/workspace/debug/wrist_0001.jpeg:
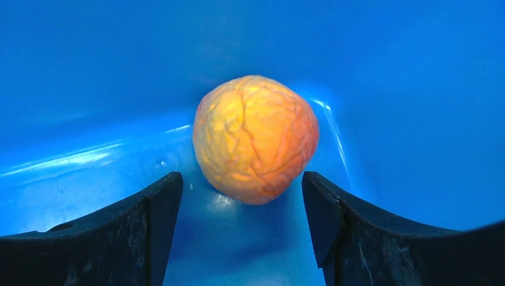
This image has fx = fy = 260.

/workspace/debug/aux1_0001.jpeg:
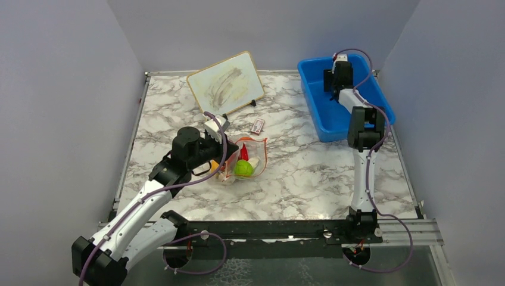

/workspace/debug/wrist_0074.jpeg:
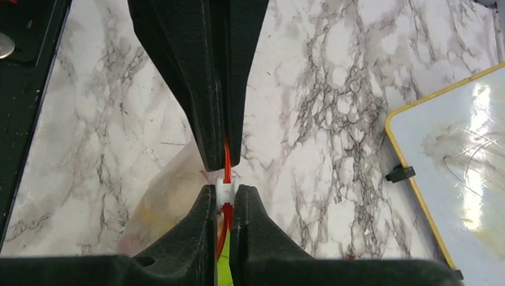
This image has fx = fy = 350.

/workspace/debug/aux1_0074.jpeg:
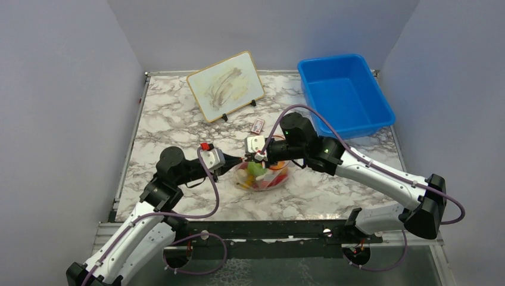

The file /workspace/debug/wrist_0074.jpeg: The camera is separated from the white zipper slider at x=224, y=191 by 13.3 centimeters.
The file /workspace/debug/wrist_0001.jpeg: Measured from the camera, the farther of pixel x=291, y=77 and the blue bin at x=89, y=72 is pixel x=291, y=77.
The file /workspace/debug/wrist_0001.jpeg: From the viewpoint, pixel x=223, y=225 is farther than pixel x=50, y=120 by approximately 3.9 centimeters.
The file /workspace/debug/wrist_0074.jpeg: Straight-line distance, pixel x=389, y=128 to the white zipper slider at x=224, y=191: 39.5 centimeters.
